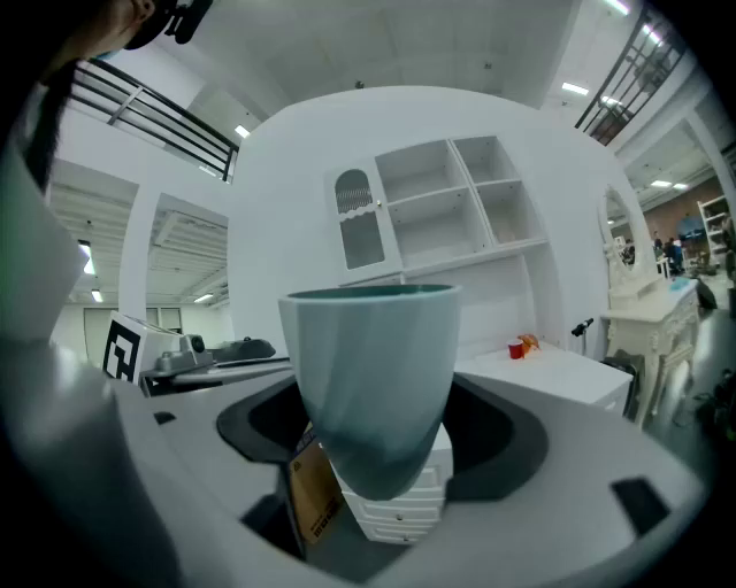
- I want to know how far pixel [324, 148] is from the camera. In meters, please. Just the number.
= 1.213
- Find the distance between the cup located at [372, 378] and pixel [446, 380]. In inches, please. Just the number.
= 1.6
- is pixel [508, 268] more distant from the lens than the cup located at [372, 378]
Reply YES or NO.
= YES
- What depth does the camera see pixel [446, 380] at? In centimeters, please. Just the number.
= 7.5
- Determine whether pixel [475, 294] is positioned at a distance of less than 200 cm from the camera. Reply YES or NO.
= YES
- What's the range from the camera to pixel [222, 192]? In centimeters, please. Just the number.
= 143.6
